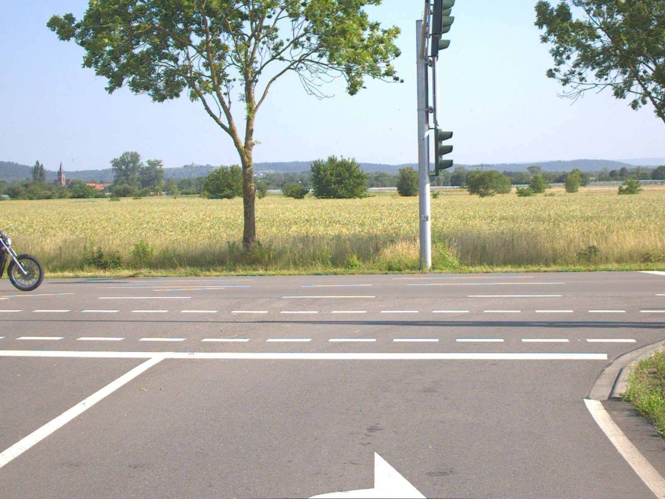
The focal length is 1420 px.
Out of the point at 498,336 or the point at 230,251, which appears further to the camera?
the point at 230,251

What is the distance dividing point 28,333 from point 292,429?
737cm

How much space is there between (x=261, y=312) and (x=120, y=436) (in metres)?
10.3

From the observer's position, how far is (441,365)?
13.2 meters

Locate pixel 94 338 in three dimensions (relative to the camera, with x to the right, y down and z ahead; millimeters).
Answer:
(-2621, 978, 15756)

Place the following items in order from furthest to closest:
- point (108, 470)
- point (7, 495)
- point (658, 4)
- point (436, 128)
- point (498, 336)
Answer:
point (658, 4)
point (436, 128)
point (498, 336)
point (108, 470)
point (7, 495)

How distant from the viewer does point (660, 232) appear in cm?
4859

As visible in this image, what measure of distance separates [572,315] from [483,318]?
1.29 metres

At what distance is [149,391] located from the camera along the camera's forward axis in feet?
37.7

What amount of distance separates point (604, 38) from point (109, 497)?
1420 inches

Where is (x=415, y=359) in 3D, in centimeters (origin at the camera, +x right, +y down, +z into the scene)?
(81, 105, 1382)

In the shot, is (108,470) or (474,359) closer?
(108,470)

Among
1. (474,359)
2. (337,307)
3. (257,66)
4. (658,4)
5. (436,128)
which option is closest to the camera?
(474,359)

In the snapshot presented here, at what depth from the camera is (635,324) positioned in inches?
678

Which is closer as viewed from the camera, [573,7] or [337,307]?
[337,307]

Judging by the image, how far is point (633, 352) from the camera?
1429 cm

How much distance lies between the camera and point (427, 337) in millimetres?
15944

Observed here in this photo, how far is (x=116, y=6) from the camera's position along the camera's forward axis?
139 feet

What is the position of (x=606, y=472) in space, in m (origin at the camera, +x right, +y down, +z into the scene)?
(1.57, 1.27, 8.17)

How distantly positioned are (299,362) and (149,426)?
3936 millimetres

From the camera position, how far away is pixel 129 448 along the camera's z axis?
29.2 ft

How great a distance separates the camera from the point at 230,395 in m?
11.3

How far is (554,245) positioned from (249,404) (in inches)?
1433
